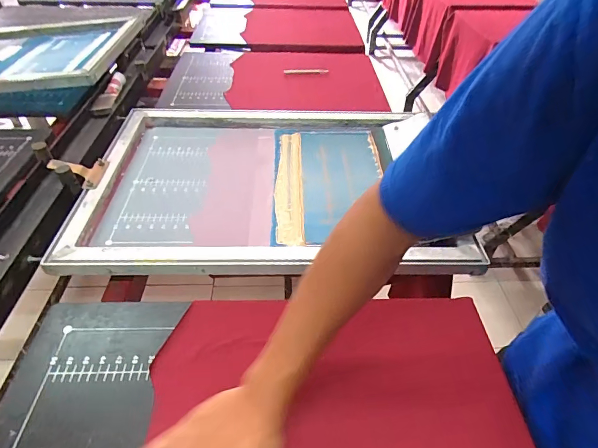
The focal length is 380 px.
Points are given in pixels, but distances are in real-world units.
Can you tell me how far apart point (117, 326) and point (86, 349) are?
45 millimetres

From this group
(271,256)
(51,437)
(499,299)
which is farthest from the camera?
(499,299)

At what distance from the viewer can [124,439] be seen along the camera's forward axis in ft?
1.353

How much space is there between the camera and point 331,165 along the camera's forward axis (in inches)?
31.37

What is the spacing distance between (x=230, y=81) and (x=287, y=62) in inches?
8.40

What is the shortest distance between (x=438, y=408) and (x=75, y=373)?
1.448 ft

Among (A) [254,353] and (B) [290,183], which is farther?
(B) [290,183]

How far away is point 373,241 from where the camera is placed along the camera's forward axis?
1.252 feet

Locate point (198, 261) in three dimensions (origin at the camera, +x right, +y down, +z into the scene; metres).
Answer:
(-0.149, 0.056, 0.568)

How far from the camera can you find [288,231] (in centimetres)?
65.1

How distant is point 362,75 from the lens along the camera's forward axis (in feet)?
4.031

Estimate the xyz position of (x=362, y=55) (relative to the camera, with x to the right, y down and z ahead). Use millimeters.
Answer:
(209, -553, 1246)

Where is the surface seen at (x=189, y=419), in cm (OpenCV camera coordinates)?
(-11.8, 21.0, 40.9)

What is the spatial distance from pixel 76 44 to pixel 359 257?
1.375 m

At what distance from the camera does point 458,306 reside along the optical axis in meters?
0.566

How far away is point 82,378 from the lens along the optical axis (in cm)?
46.2

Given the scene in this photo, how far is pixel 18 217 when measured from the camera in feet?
2.251

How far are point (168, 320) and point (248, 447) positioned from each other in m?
0.216

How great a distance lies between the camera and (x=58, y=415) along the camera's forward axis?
16.94 inches

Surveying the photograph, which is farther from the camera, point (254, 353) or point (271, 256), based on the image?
point (271, 256)

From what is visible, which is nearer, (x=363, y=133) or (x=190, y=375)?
(x=190, y=375)

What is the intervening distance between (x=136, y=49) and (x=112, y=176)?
2.423 ft

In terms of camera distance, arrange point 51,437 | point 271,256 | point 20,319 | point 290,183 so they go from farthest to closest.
point 20,319 → point 290,183 → point 271,256 → point 51,437
